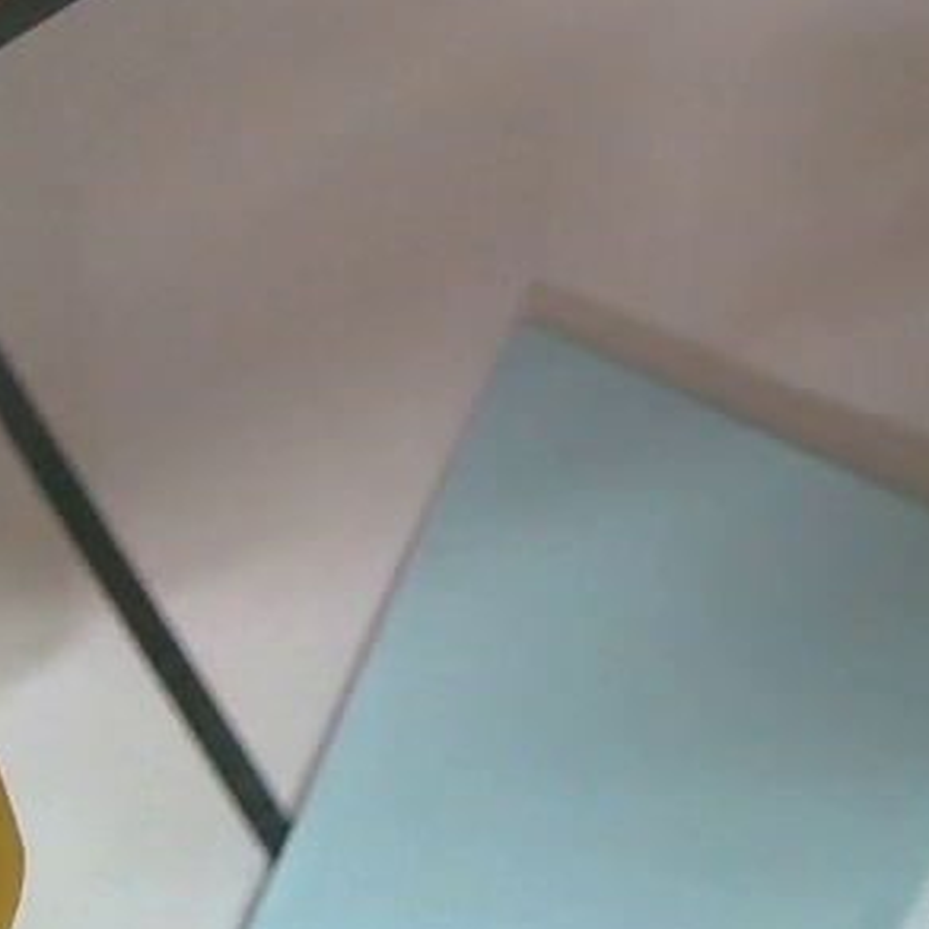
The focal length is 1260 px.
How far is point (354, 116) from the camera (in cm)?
10.5
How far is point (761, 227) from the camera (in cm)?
10.5
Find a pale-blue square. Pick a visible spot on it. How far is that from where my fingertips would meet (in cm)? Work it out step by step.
Where the fingertips would meet: pixel (625, 814), depth ≈ 9.3 cm
Pale-blue square: pixel (647, 784), depth ≈ 11.1 cm
Forward = object depth − fingertip depth = 11.1 − 9.3 = 1.8 cm
Right of the fingertips ≈ 0.2 cm
Down from the fingertips ≈ 0.4 cm
Total distance = √(forward² + right² + down²) = √(1.8² + 0.2² + 0.4²) = 1.9 cm
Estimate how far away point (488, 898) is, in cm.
11.4
